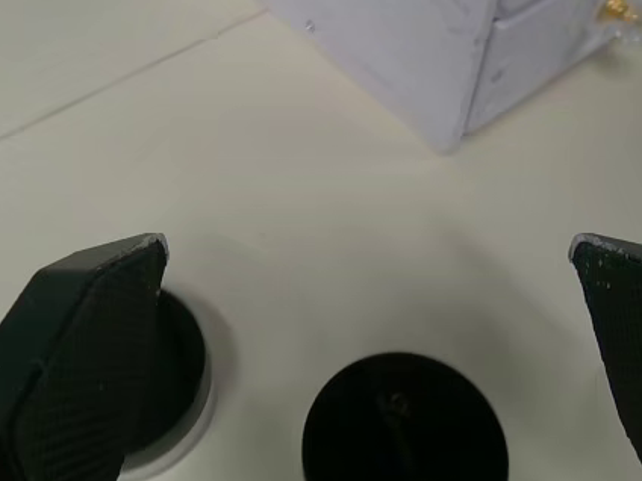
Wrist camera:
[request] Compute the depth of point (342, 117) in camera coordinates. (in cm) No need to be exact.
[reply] 26
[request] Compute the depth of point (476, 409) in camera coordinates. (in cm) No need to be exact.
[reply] 15
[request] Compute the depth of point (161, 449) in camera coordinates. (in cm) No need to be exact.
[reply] 16
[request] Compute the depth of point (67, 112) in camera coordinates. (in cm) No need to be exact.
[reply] 26
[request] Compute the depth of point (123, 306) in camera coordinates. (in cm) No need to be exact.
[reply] 8
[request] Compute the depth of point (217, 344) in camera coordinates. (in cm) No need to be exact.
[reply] 20
